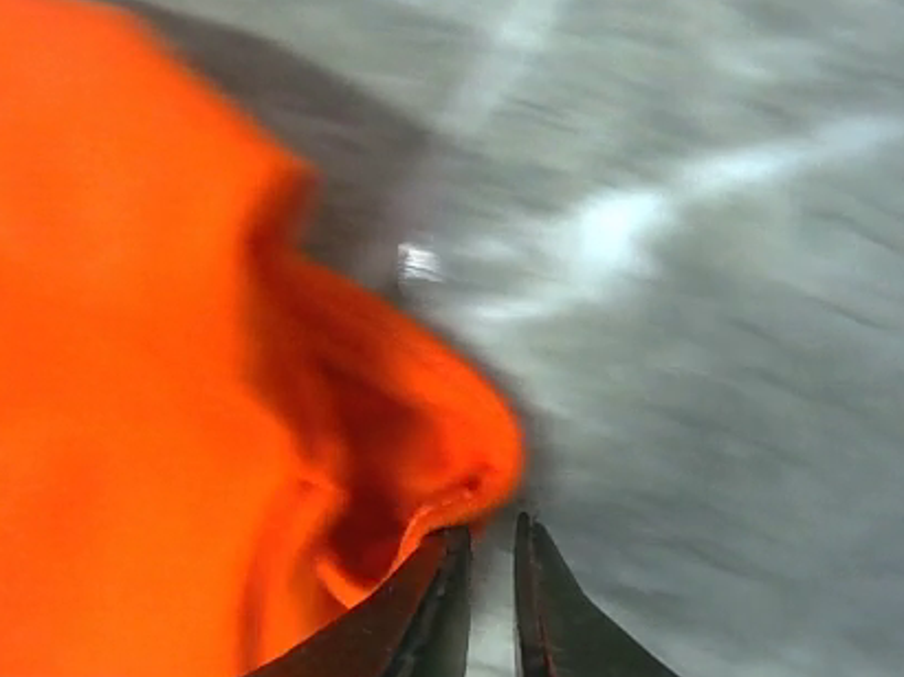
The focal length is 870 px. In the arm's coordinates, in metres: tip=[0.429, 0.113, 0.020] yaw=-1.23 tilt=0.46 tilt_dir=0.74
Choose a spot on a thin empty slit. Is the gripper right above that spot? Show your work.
Thin empty slit: at (491, 530)
Spot straight below the gripper: (496, 525)
Gap right in the picture ≈ -0.001 m
Gap up in the picture ≈ -0.003 m
Picture right, in the arm's axes = (cos(yaw), sin(yaw)) = (cos(-1.23), sin(-1.23)) = (0.334, -0.942)
Picture up, in the arm's axes = (-sin(yaw), cos(yaw)) = (0.942, 0.334)
Move = gap right × picture right + gap up × picture up = -0.001 × (0.334, -0.942) + (-0.003) × (0.942, 0.334) = (-0.003, 0.000) m
Target = tip + move = (0.429, 0.113) + (-0.003, 0.000) = (0.426, 0.113) m
Distance to move = √((-0.003)² + 0.000²) = 0.003 m
Lined up (within 0.02 m)? 0.003 < 0.02, so yes
